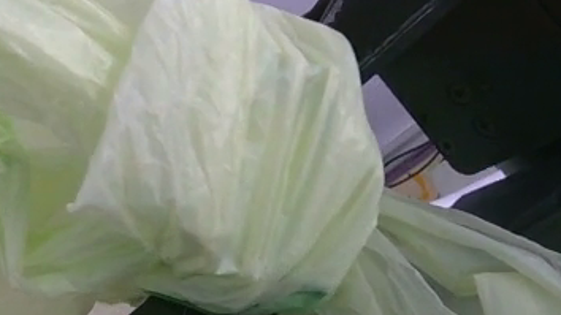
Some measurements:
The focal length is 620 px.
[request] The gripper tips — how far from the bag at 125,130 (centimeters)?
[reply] 6.9 centimeters.
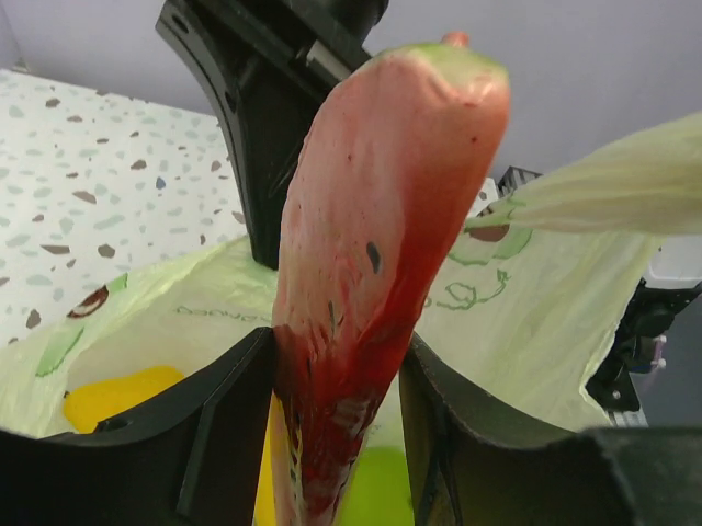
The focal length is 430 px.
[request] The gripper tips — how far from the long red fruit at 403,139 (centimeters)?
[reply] 9.4 centimeters.
